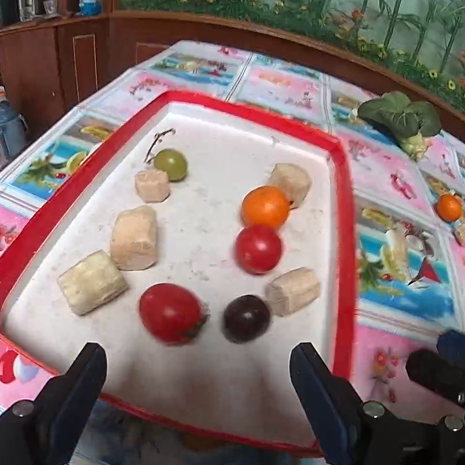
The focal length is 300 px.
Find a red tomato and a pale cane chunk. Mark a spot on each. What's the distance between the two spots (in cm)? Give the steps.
Red tomato: at (172, 315), depth ≈ 14.5 cm
Pale cane chunk: at (93, 281), depth ≈ 15.4 cm
Difference across the image ≈ 4.6 cm
Depth difference = 15.4 - 14.5 = 0.9 cm
Distance = sqrt(difference across the image^2 + depth difference^2) = sqrt(4.6^2 + 0.9^2) = 4.7 cm
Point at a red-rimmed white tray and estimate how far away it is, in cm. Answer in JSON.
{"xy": [211, 386], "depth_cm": 15.2}
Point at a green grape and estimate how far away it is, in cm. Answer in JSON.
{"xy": [170, 161], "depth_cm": 22.7}
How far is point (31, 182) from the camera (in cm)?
21.8
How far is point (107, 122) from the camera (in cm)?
28.3
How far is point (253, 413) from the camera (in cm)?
14.5
